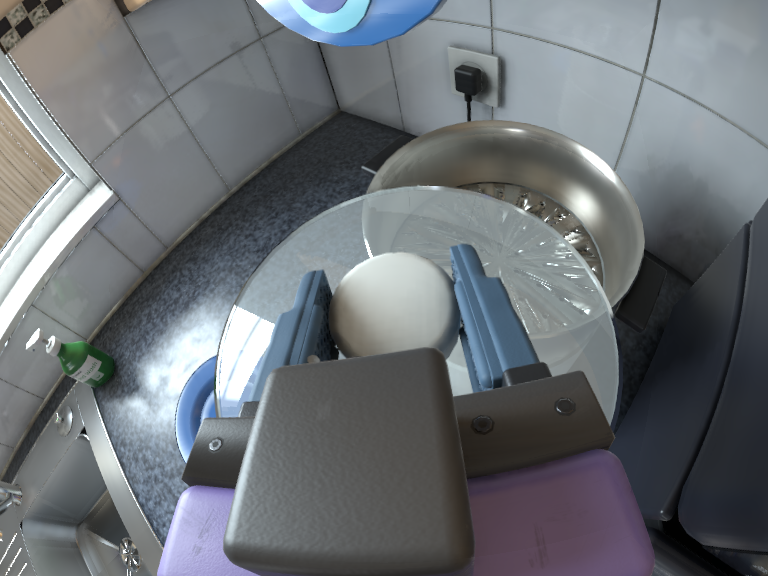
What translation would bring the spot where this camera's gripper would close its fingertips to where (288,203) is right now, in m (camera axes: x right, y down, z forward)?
(-0.176, -0.151, 0.446)

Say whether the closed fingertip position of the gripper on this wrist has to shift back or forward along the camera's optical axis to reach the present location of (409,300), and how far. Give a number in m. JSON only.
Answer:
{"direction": "back", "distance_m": 0.019}

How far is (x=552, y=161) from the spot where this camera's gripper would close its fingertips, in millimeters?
254

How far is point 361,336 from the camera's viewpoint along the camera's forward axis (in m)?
0.135

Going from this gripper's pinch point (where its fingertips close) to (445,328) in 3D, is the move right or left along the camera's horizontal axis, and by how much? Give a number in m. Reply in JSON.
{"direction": "right", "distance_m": 0.020}

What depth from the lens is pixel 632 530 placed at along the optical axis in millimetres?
37

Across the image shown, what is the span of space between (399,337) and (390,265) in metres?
0.034

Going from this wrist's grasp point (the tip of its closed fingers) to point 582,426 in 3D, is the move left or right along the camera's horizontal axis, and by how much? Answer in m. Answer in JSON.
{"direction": "right", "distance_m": 0.035}

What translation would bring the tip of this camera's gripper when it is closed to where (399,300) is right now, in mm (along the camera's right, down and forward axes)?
(3, 7, -18)

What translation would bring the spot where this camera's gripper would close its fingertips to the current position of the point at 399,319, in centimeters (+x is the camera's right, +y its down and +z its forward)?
(0.3, 1.4, -2.2)

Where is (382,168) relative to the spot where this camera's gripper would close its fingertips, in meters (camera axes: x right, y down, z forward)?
(-0.005, -0.102, 0.133)

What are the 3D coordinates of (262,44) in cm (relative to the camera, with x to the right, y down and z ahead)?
(-22.6, -45.3, 51.3)

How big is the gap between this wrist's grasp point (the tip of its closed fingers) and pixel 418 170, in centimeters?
20.7

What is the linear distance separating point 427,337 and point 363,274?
4.0 centimetres

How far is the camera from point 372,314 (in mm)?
139

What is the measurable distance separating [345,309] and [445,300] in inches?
1.61

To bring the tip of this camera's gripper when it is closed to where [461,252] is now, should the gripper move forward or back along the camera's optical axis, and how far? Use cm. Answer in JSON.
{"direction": "back", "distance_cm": 1.9}

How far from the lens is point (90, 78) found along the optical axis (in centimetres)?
32.7

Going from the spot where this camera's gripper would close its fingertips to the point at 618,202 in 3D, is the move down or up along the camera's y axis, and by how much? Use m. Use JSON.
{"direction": "up", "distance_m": 0.071}

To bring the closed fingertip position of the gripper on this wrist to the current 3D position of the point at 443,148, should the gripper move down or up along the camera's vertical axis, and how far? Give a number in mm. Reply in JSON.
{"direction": "up", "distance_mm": 135}
